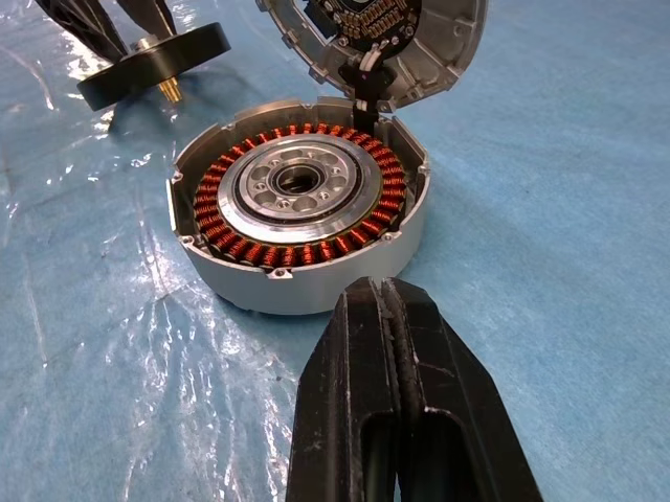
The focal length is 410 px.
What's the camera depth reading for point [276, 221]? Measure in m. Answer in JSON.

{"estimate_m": 0.141}

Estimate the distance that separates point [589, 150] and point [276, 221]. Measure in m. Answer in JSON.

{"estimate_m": 0.155}

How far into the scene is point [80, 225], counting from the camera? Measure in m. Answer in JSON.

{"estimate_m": 0.197}

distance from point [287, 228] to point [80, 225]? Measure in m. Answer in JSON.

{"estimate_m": 0.120}

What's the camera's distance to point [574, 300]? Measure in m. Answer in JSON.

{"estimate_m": 0.147}

